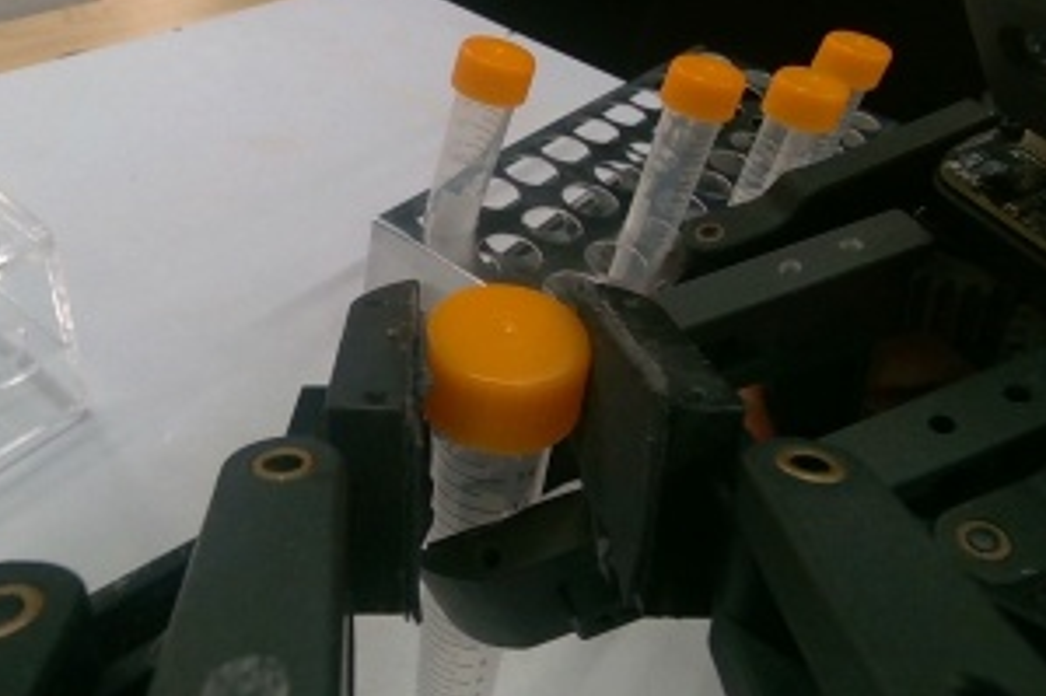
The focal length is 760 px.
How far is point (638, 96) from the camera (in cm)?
32.1
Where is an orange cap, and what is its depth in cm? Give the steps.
Location: (505, 337)
Edge pixels: (432, 368), (585, 368)
Size in pixels = 585 − 432 = 153 px
Physical size ≈ 1.9 cm
Depth = focal length × physical size / size in pixels = 760 × 1.9 / 153 = 9.4 cm
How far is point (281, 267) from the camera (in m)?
0.32
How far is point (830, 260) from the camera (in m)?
0.12
